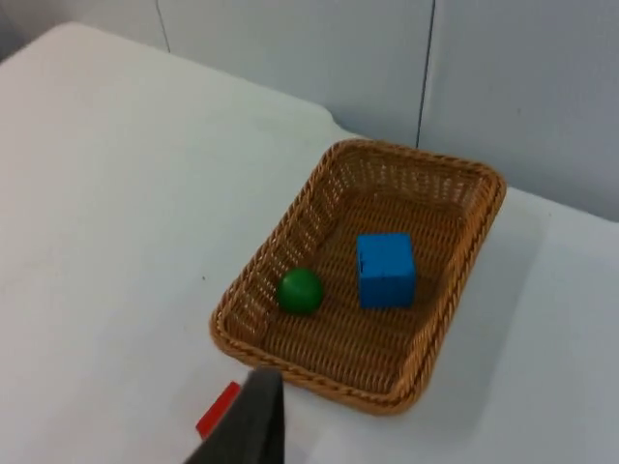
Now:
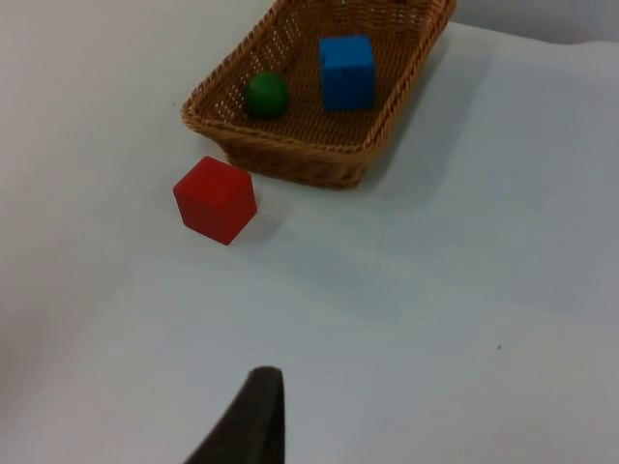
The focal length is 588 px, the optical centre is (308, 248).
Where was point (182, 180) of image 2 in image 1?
[206, 415]
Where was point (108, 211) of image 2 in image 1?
[129, 421]
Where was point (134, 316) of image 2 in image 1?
out of view
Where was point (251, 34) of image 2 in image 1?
[286, 216]
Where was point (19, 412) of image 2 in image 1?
out of view
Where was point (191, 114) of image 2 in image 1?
[220, 330]
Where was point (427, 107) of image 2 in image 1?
[469, 301]
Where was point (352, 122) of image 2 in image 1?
[389, 323]
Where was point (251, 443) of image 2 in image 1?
on the gripper
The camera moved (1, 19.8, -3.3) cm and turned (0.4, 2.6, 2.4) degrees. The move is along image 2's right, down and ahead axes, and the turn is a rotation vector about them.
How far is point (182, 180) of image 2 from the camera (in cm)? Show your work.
Match in image 1: (206, 415)
Lens distortion: small
With the camera's turn undone = (206, 415) rotated by (-0.4, -2.6, -2.4) degrees = (185, 426)
Disparity in y = 426 - 180 = 246 px
Pixels from centre = 426 - 248 = 178 px
Depth = (focal length * move down - pixels from centre * move ahead) / disparity = (588 * 19.8 - 178 * (-3.3)) / 246 = (11642.4 - (-587.4)) / 246 = 12229.8 / 246 = 49.7 cm
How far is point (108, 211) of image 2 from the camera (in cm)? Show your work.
Match in image 1: (129, 421)
Lens distortion: small
With the camera's turn undone = (129, 421) rotated by (-0.4, -2.6, -2.4) degrees = (107, 436)
Disparity in y = 436 - 211 = 225 px
Pixels from centre = 436 - 248 = 188 px
Depth = (focal length * move down - pixels from centre * move ahead) / disparity = (588 * 19.8 - 188 * (-3.3)) / 225 = (11642.4 - (-620.4)) / 225 = 12262.8 / 225 = 54.5 cm
